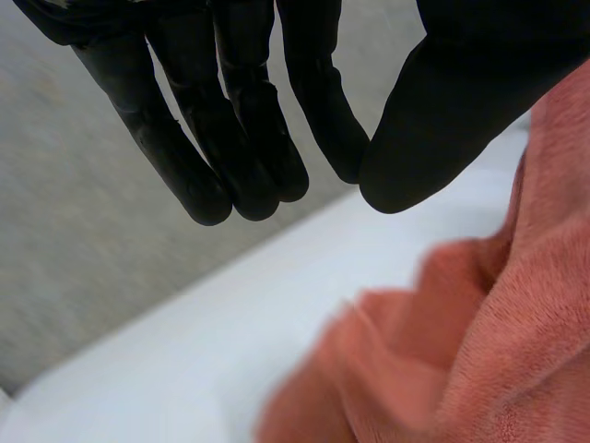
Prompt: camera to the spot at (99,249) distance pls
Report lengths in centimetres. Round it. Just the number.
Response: 63

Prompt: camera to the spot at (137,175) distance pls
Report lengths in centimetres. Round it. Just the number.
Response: 63

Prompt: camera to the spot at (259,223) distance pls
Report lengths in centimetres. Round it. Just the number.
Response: 73

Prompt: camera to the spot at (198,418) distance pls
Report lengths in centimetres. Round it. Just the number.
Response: 36

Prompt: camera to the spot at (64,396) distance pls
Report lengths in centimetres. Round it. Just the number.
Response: 53

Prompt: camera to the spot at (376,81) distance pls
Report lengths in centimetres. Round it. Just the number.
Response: 77

